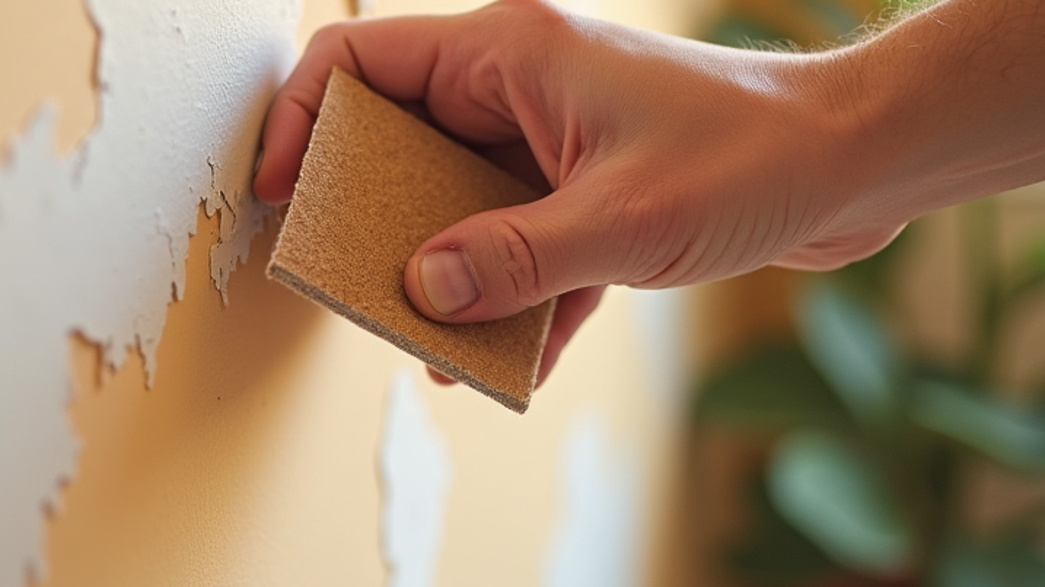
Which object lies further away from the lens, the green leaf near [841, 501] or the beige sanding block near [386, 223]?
green leaf
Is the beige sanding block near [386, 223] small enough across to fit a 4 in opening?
yes
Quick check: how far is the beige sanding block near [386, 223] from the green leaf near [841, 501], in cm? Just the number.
46
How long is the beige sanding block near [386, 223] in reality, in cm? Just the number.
10
